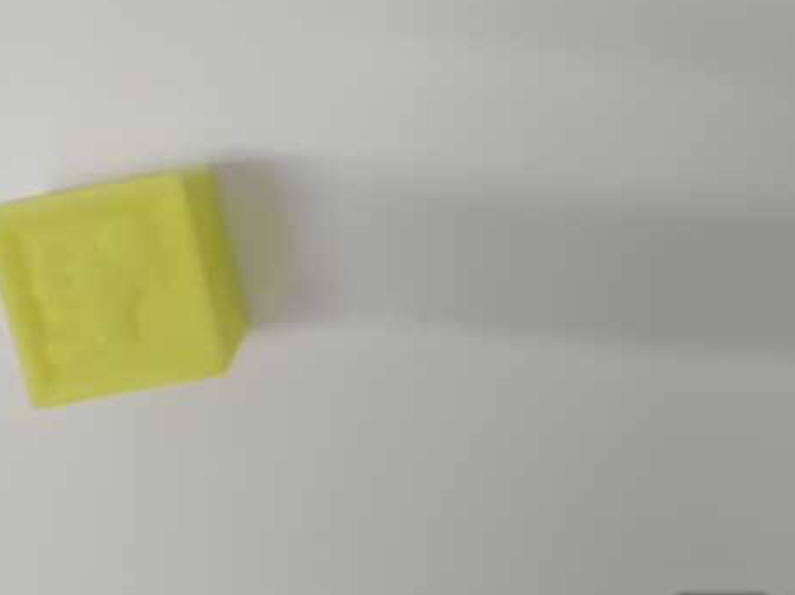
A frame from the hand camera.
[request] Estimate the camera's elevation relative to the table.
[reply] ~0.279 metres.
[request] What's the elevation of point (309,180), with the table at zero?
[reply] ~0.000 metres.
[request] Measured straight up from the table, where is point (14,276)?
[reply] ~0.050 metres.
